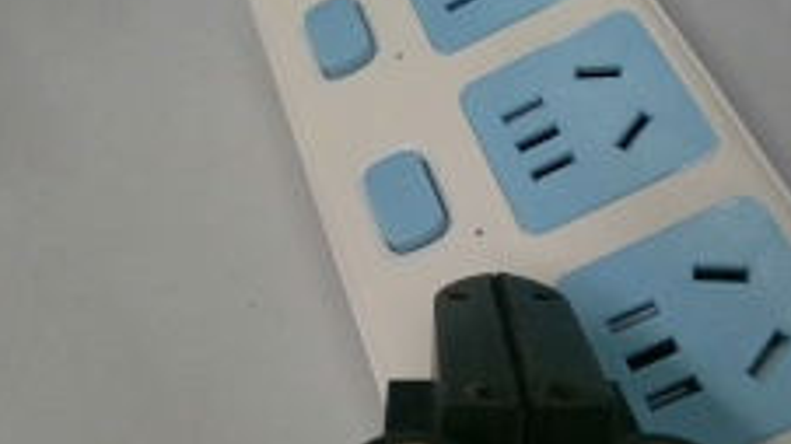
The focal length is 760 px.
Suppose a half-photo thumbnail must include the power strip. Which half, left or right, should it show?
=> Right
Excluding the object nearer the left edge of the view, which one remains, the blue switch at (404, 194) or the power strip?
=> The power strip
